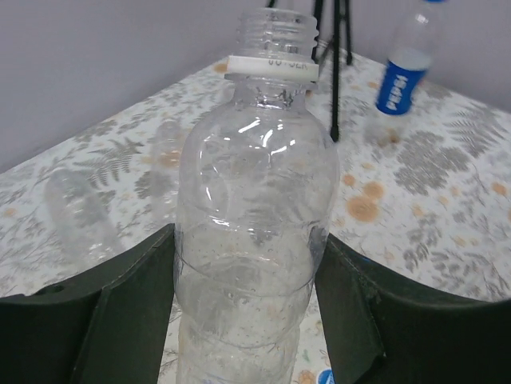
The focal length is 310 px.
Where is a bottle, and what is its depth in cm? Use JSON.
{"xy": [417, 35], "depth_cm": 38.9}
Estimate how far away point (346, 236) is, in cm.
42.1
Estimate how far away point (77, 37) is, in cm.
50.7
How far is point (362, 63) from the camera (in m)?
0.69
